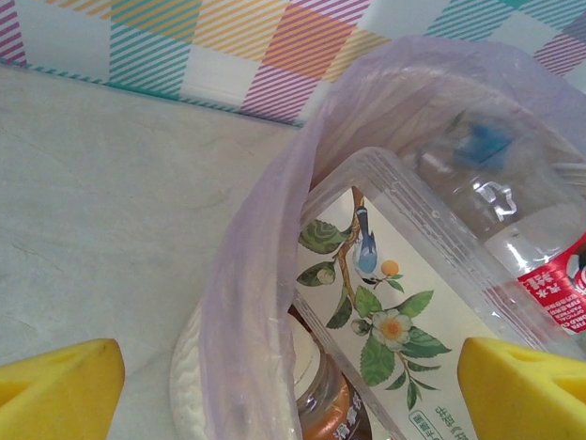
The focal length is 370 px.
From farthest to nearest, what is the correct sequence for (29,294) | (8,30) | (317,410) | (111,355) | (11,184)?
(8,30)
(11,184)
(29,294)
(317,410)
(111,355)

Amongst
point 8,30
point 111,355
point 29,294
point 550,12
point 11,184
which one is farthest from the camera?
point 550,12

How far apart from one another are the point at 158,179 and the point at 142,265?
0.11m

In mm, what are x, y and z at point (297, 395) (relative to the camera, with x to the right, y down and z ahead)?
(1, 55, 116)

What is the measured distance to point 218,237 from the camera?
1.399ft

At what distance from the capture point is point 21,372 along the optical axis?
7.1cm

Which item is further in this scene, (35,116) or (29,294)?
(35,116)

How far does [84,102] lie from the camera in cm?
42.7

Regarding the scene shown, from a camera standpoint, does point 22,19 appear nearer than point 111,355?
No

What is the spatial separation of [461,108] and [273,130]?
13.96 inches

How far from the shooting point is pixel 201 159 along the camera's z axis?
1.513 ft

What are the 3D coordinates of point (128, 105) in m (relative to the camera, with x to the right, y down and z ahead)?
(-0.204, -0.141, 0.450)

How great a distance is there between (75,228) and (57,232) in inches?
0.62

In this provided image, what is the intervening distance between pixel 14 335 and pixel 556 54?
717 mm

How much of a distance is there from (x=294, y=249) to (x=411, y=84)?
121mm

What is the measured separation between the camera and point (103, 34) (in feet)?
1.33

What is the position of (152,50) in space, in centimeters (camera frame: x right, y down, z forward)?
(-16.6, -20.1, 43.1)

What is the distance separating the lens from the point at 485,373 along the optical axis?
83mm

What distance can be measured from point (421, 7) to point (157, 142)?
0.35m

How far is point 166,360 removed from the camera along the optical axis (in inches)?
13.76

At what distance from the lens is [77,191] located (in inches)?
14.94

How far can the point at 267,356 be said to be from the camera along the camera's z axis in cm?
9.6

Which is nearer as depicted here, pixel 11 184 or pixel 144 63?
pixel 11 184
